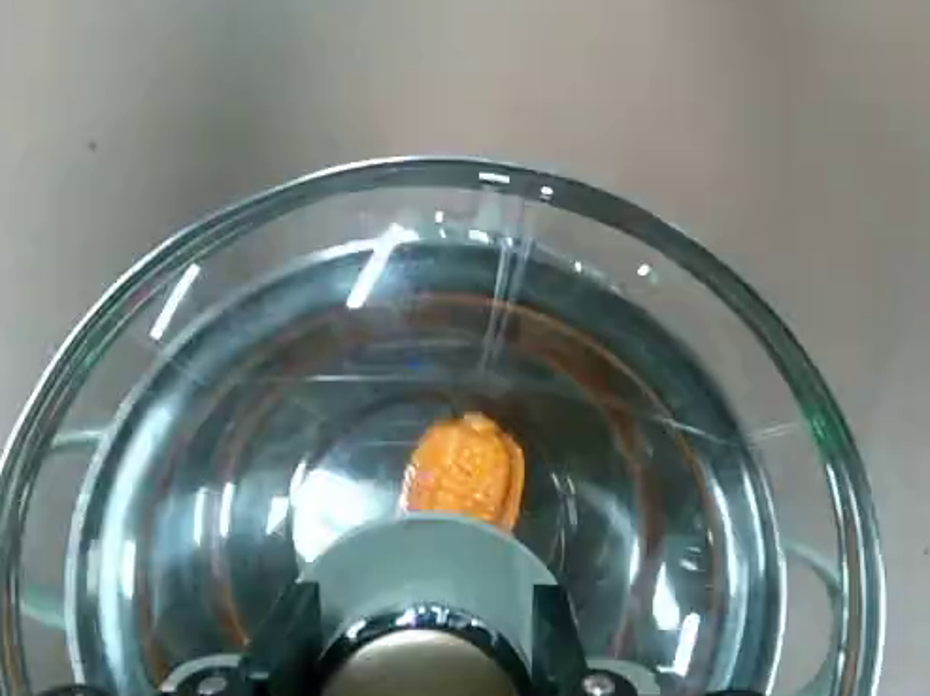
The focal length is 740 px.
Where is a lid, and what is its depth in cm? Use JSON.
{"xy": [491, 344], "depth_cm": 25.5}
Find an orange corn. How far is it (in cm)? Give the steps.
Position in the image: (466, 466)
Edge pixels: (411, 455), (523, 478)
Span in pixels = sqrt((523 - 411)**2 + (478 - 455)**2) = 114 px
Actual span ~ 4.5 cm
Distance from the camera = focal length * actual span / span in pixels = 740 * 4.5 / 114 = 29.2 cm
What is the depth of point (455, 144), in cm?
37.3
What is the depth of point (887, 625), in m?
0.383
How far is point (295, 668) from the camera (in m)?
0.124
